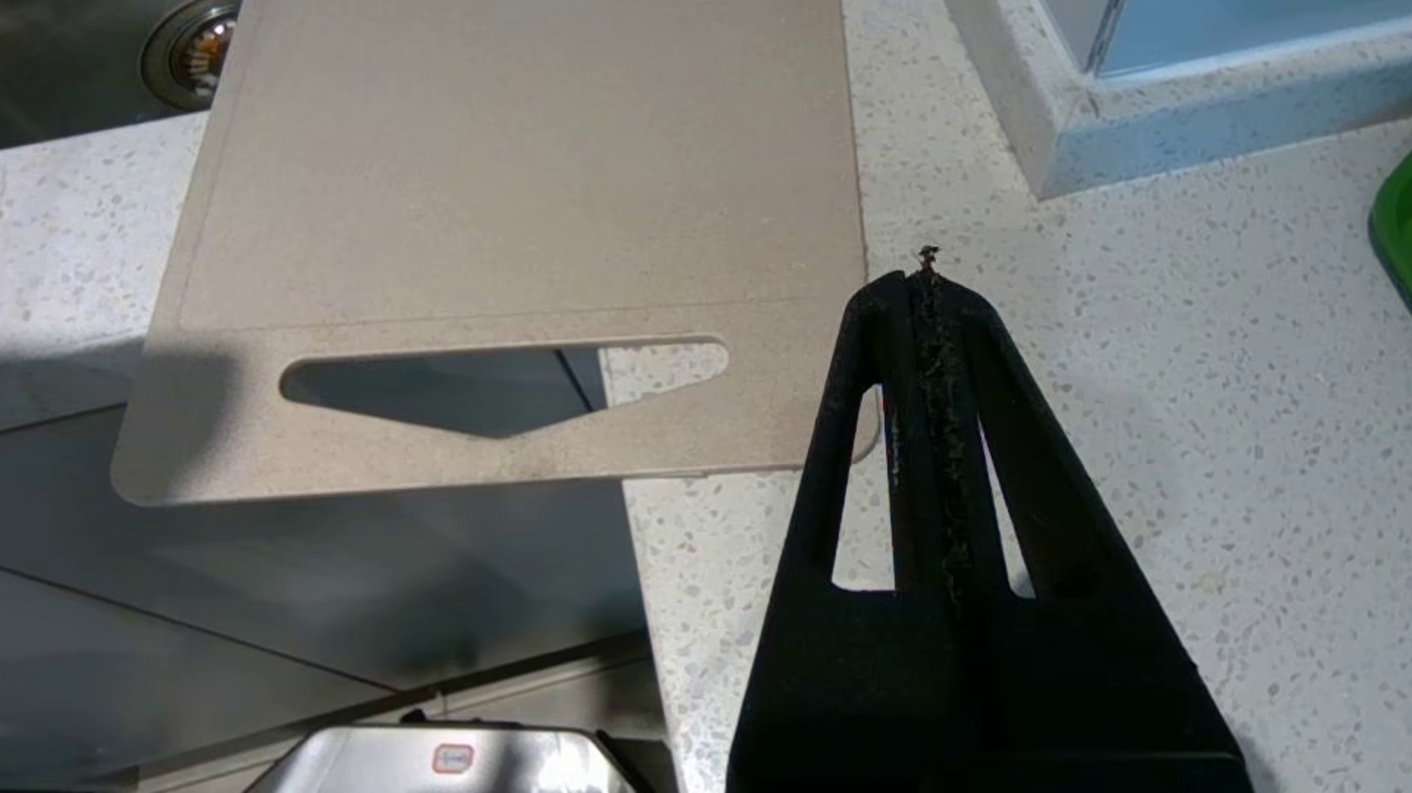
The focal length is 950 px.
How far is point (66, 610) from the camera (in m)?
0.574
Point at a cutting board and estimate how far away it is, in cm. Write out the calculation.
Position in the image: (526, 160)
Edge pixels: (198, 158), (850, 124)
Apparent span = √((850 - 198)² + (158 - 124)²) = 653 px
Actual span ≈ 25.5 cm
Distance from the camera = focal length × actual span / apparent span = 950 × 25.5 / 653 = 37.1 cm
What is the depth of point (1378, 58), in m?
0.347
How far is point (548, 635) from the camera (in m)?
0.934
